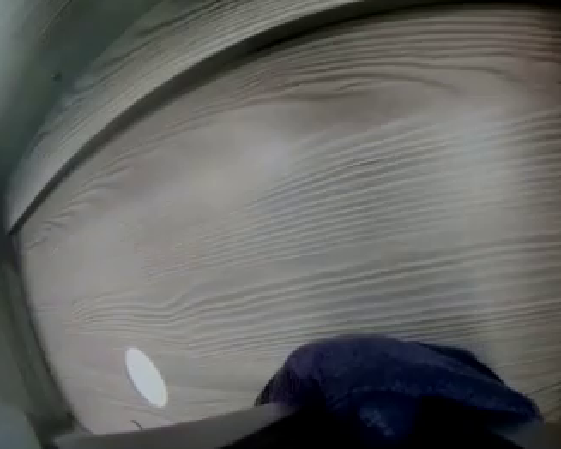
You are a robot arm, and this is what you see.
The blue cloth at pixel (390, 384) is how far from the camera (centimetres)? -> 7
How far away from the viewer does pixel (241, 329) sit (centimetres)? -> 13
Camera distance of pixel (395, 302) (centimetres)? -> 10
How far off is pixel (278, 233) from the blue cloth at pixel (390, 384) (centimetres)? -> 8
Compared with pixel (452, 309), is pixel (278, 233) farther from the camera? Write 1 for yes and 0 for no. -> 1
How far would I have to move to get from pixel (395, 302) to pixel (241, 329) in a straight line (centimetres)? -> 8
